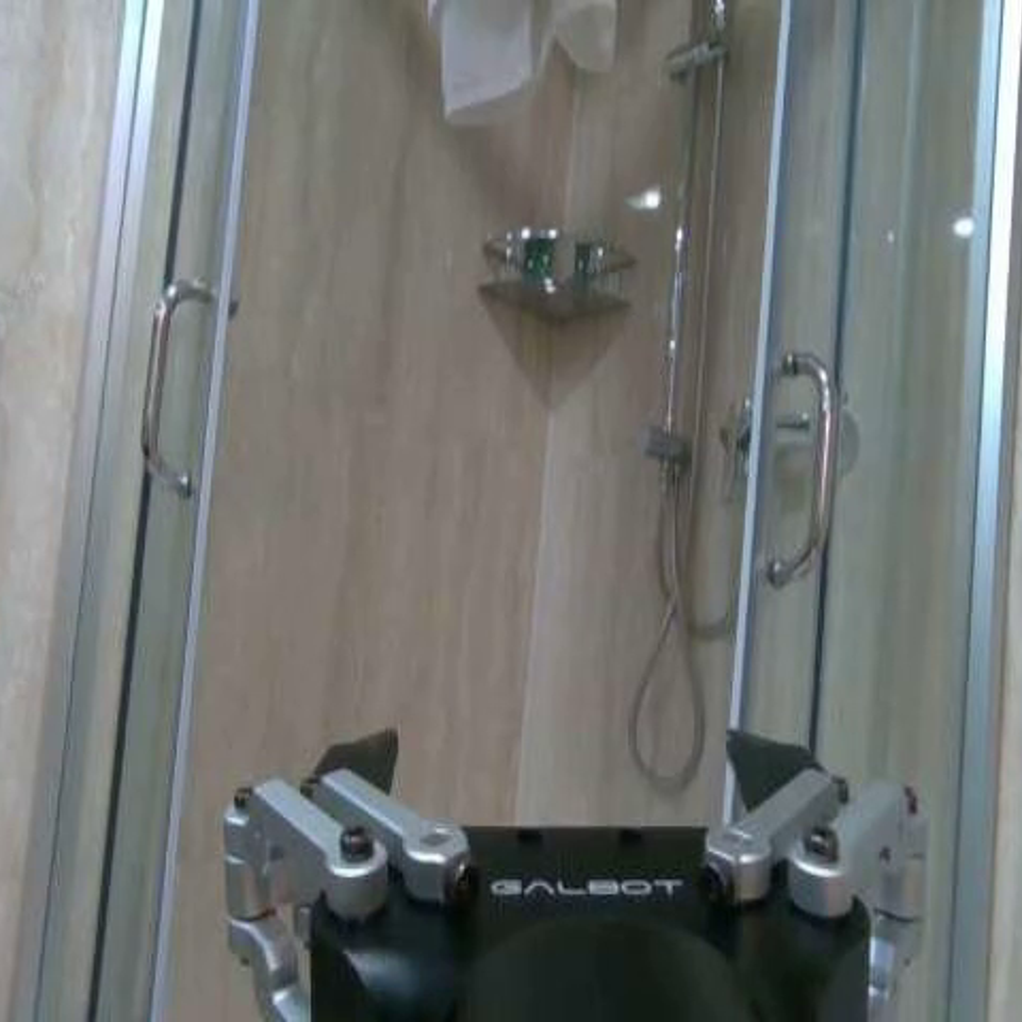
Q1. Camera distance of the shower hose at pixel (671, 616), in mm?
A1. 1215 mm

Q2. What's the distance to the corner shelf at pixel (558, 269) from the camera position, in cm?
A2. 140.2 cm

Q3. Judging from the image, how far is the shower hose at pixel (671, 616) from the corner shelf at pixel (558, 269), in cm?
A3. 57.0 cm

